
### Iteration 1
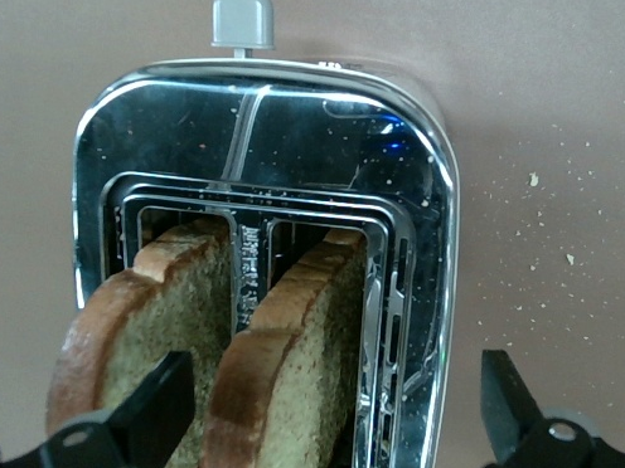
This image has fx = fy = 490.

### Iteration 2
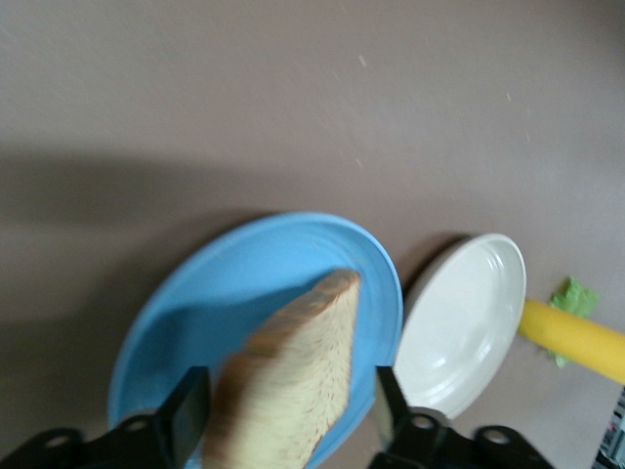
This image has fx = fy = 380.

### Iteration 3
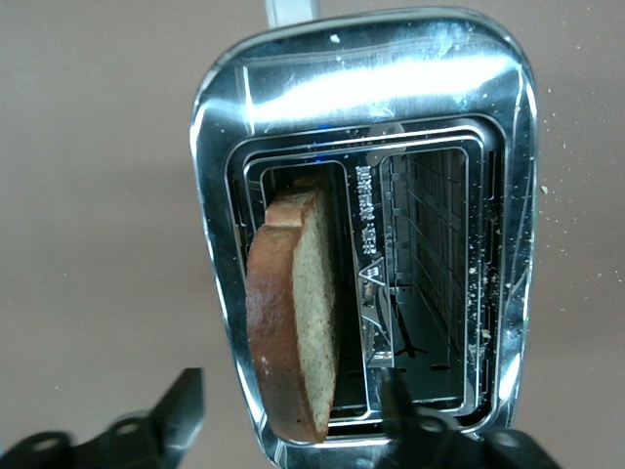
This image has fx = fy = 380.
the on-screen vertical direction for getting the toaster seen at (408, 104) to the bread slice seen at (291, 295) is down
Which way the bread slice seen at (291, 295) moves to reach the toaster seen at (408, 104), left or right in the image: right.
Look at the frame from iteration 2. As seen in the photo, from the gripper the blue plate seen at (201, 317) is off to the left.
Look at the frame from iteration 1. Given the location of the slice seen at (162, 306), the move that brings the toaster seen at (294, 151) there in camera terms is 5 cm left, 6 cm down and 0 cm forward.
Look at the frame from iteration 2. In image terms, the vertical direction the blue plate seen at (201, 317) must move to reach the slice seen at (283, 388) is down.
